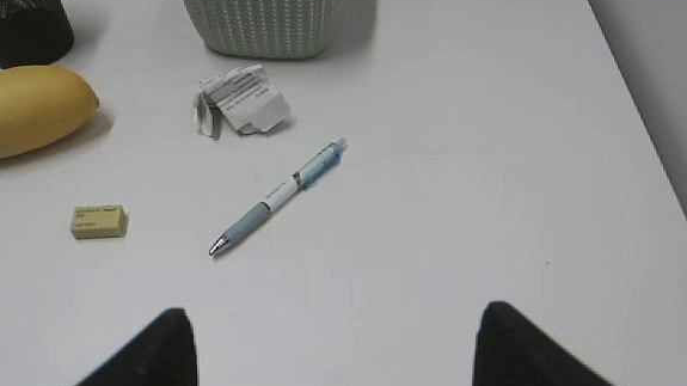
Query: Which side of the image centre has room free of the eraser, right or left?
Result: right
Query: Moving sideways, through which edge could the eraser leave the frame only after the longer trip: left or right?
Result: right
